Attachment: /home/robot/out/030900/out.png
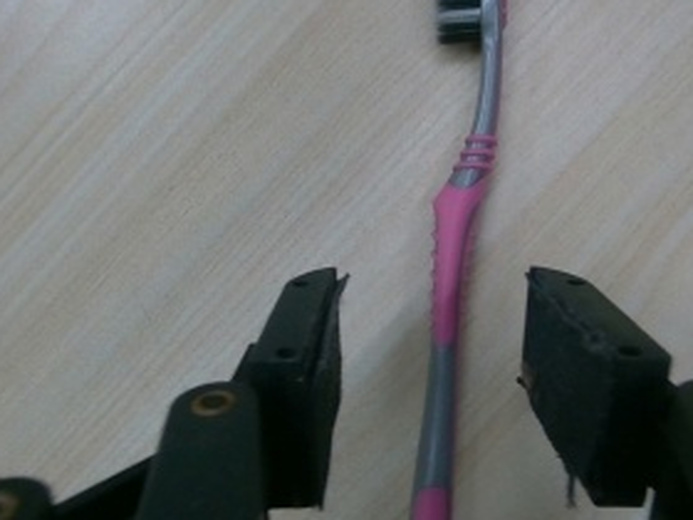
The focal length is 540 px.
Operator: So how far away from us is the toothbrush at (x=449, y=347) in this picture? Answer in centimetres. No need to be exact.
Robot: 13 centimetres.
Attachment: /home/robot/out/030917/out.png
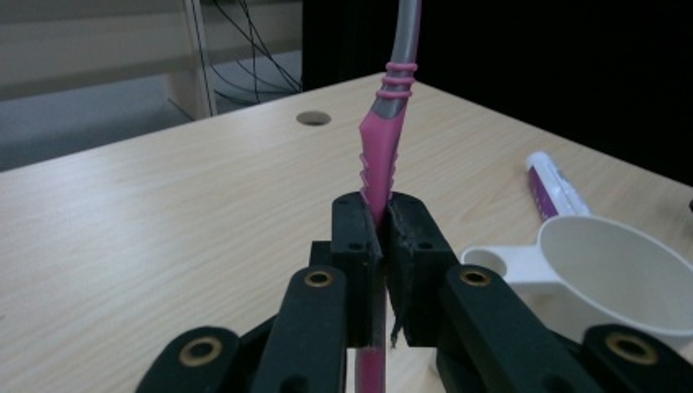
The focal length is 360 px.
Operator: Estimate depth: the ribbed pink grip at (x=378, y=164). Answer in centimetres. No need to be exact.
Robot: 9 centimetres.
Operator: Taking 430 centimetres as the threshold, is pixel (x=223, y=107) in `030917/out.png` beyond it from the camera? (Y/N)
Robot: N.
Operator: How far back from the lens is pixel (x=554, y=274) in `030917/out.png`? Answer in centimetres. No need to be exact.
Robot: 16 centimetres.
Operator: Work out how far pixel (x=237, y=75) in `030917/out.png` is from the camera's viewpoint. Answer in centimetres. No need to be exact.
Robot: 213 centimetres.
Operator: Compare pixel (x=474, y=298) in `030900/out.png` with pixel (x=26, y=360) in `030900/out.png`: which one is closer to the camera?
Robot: Pixel (x=474, y=298) in `030900/out.png`.
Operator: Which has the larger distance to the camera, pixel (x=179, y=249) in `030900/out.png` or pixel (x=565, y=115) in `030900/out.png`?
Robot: Pixel (x=179, y=249) in `030900/out.png`.
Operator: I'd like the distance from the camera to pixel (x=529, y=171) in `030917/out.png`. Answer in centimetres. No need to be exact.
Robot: 40 centimetres.
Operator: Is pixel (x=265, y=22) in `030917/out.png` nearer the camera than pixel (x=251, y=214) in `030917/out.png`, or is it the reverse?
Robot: Pixel (x=251, y=214) in `030917/out.png`.
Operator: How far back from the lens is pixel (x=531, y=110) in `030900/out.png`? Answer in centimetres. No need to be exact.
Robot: 14 centimetres.
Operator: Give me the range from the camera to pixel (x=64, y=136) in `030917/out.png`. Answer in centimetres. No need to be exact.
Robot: 170 centimetres.
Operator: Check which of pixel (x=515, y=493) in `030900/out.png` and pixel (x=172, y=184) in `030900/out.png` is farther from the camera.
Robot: Pixel (x=172, y=184) in `030900/out.png`.
